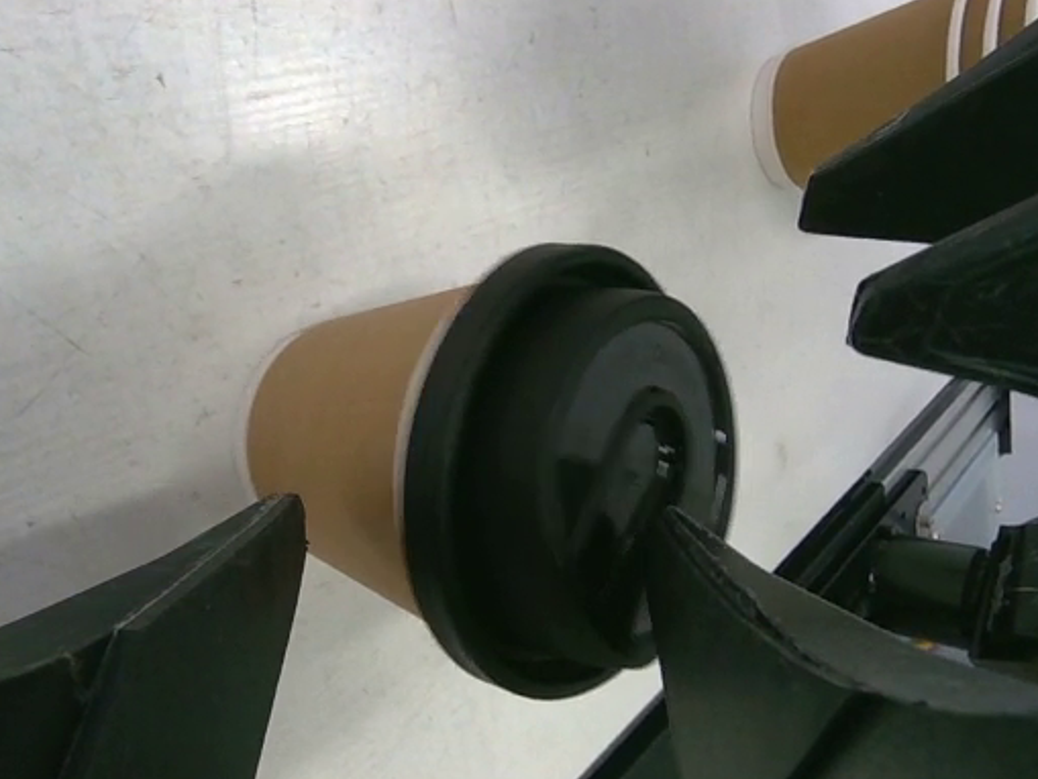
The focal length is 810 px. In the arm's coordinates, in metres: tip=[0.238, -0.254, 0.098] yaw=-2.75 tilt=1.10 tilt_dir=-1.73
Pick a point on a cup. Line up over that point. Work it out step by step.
Cup: at (341, 441)
Going straight down, the gripper lands at: (472, 519)
Gap right in the image ≈ -0.012 m
Gap up in the image ≈ 0.014 m
Image right, in the arm's axes = (cos(yaw), sin(yaw)) = (cos(-2.75), sin(-2.75)) = (-0.924, -0.382)
Image up, in the arm's axes = (-sin(yaw), cos(yaw)) = (0.382, -0.924)
Move = gap right × image right + gap up × image up = -0.012 × (-0.924, -0.382) + 0.014 × (0.382, -0.924) = (0.016, -0.008) m
New position = tip + move = (0.238, -0.254) + (0.016, -0.008) = (0.254, -0.262) m
Distance to move = √(0.016² + (-0.008)²) = 0.018 m
Lined up before the move (within 0.02 m)? 0.018 < 0.02, so yes
